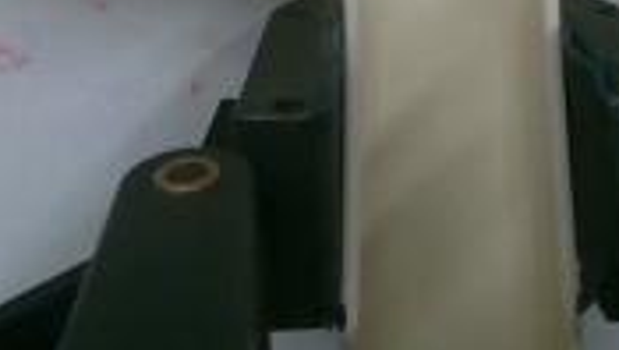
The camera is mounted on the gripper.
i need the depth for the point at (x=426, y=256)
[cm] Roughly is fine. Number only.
9

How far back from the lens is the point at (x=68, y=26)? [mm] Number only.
114

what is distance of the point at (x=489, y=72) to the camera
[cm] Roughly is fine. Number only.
10

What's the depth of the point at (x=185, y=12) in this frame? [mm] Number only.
112

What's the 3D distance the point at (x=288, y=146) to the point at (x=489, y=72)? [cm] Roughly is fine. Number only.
4

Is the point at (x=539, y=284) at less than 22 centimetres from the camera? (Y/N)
Y

